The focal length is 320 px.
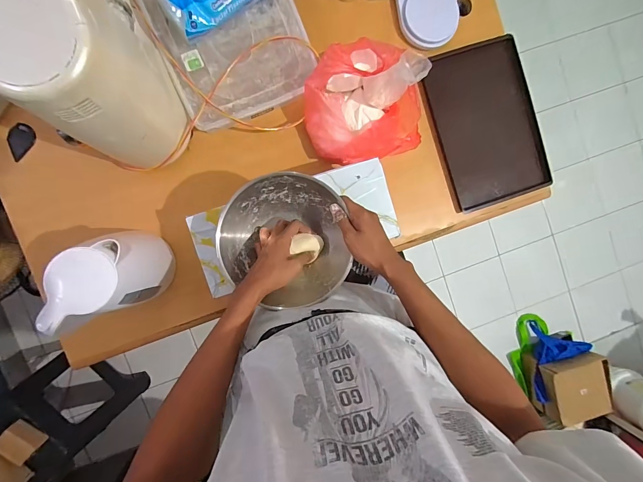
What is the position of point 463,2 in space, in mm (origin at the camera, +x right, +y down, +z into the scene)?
(341, -572, 770)

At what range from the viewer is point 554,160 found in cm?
188.6

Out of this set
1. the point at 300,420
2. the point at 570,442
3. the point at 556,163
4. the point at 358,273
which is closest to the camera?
the point at 300,420

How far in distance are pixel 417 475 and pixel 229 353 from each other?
0.29 meters

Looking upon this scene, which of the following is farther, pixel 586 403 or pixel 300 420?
pixel 586 403

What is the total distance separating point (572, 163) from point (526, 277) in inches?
29.37

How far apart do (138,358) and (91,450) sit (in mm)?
434

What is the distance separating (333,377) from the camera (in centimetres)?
32.6

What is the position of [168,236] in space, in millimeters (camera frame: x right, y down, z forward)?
(-357, -10, 738)

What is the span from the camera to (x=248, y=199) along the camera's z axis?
540 millimetres

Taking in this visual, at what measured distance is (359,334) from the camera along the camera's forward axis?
0.37 m

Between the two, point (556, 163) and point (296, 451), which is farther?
point (556, 163)

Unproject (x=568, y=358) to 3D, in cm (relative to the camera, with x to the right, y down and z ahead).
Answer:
(118.6, 56.8, 154.6)

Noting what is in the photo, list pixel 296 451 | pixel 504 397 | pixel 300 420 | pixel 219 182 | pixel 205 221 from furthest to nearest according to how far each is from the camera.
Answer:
pixel 219 182 > pixel 205 221 > pixel 504 397 > pixel 300 420 > pixel 296 451

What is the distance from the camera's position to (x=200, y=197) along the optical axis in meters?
0.76

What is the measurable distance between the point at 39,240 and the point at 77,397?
1079 mm

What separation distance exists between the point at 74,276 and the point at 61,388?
1.24 metres

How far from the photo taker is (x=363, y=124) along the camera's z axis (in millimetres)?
723

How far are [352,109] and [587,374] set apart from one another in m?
1.62

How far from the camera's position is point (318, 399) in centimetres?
29.8

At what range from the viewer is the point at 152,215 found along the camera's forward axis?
703 mm

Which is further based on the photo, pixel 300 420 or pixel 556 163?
pixel 556 163

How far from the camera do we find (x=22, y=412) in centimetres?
102.4
